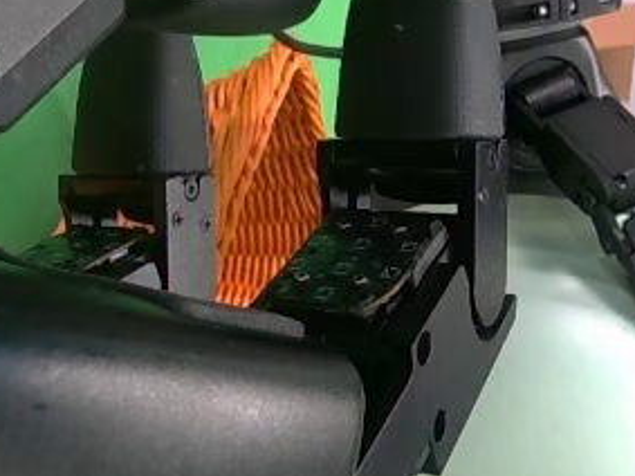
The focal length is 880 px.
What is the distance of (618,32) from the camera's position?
246.3 cm

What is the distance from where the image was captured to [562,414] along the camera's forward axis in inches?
11.25

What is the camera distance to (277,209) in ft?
1.60

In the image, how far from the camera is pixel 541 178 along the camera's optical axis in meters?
0.33

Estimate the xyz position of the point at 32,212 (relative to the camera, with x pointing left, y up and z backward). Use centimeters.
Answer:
(11.4, 1.1, -35.9)

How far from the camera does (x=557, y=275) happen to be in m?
0.29

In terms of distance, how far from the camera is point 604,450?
28.6 centimetres

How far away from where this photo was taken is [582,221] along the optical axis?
30.6 centimetres

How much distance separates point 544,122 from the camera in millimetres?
298

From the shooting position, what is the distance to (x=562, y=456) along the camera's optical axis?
288 mm

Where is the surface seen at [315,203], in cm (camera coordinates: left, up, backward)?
(0.1, 2.0, -49.0)
